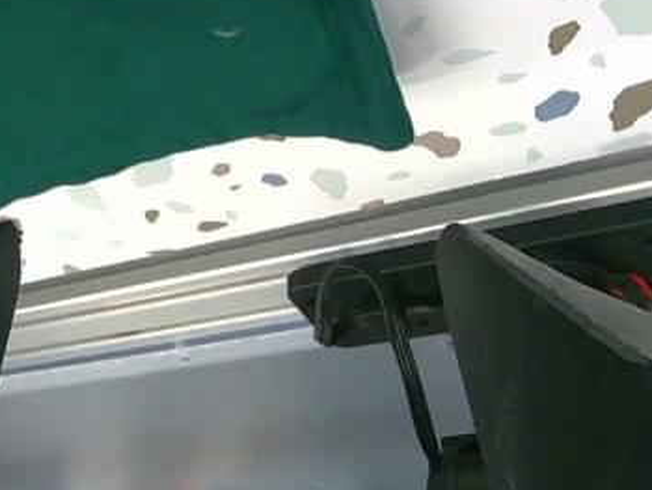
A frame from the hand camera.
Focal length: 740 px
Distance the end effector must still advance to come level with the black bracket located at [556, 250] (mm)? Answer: 73 mm ahead.
